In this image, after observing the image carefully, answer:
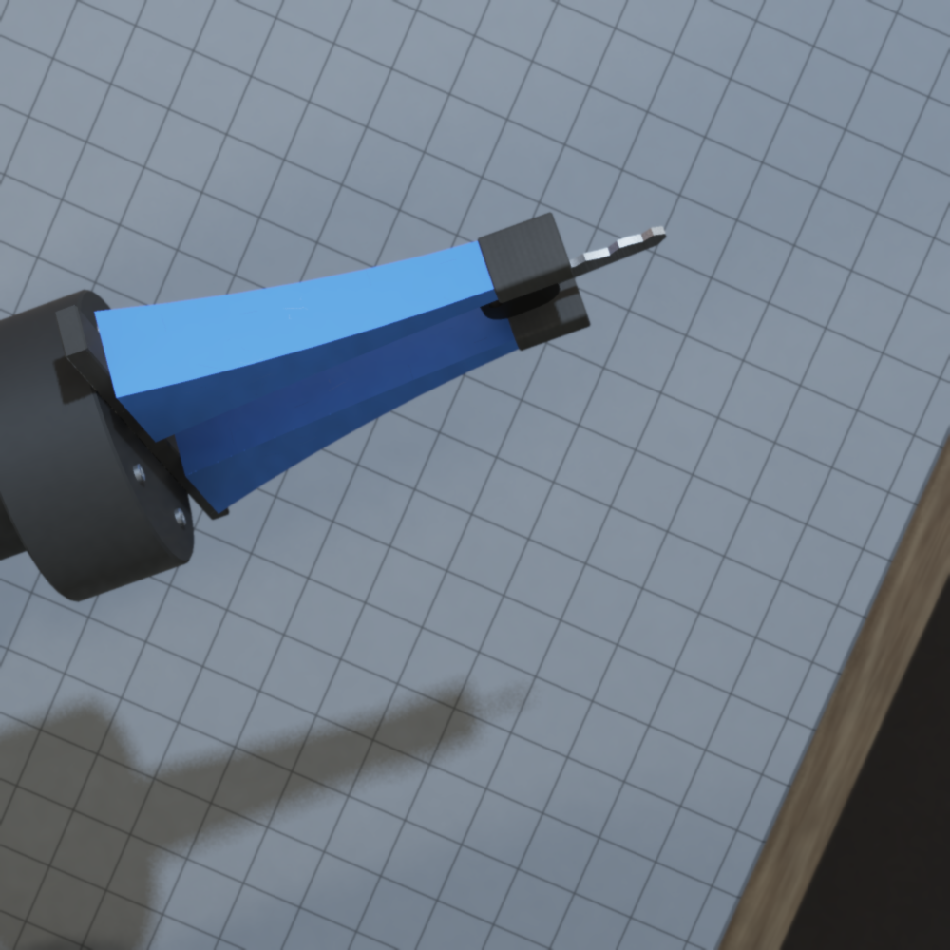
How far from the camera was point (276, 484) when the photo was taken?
87.2cm

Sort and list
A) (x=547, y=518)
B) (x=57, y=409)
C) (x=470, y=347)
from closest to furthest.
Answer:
(x=57, y=409)
(x=470, y=347)
(x=547, y=518)

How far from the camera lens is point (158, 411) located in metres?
0.564

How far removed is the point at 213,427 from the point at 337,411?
3.5cm

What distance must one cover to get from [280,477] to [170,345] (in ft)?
1.030

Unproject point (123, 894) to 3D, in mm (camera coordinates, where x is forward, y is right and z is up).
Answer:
(882, -141, -168)

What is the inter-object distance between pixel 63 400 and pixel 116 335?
0.070ft

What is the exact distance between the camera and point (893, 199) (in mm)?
864

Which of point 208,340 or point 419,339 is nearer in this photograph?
point 208,340

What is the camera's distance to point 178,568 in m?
0.874

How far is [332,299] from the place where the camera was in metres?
0.569

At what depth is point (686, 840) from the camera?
34.65 inches

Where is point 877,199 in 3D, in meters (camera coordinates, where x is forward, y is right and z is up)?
(0.864, 0.158, 0.108)

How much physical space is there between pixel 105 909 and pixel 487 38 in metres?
0.378

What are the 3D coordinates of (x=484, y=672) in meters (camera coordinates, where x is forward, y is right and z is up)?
(0.876, 0.004, -0.079)

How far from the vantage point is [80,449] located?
21.92 inches

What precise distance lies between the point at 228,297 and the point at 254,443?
50mm

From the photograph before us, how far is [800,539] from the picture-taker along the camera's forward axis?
2.863 feet

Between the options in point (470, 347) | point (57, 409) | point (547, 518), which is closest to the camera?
point (57, 409)

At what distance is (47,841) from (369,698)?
0.141 meters

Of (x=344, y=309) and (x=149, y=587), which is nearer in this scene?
(x=344, y=309)

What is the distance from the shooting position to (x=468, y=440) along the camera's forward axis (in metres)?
0.870
